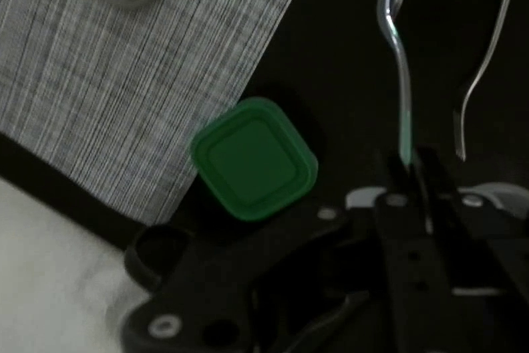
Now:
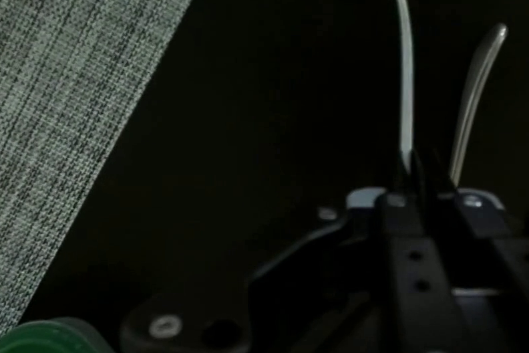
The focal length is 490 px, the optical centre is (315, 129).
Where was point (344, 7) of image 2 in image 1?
out of view
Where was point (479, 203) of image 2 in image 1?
on the gripper
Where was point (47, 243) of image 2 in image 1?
[251, 61]
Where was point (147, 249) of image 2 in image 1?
[308, 66]
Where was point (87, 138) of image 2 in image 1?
out of view
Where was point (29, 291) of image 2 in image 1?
[240, 90]
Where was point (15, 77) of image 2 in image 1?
out of view
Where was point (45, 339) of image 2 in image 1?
[259, 106]
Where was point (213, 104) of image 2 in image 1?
out of view
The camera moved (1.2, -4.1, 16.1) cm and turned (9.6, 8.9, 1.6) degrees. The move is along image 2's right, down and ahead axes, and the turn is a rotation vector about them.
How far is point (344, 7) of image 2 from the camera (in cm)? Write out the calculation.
Same point in image 1: out of view, so can't triangulate
Depth by eye ≈ 22.1 cm
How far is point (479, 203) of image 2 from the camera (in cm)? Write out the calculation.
Same point in image 1: it moves with the camera, so can't triangulate
Depth by eye ≈ 12.8 cm
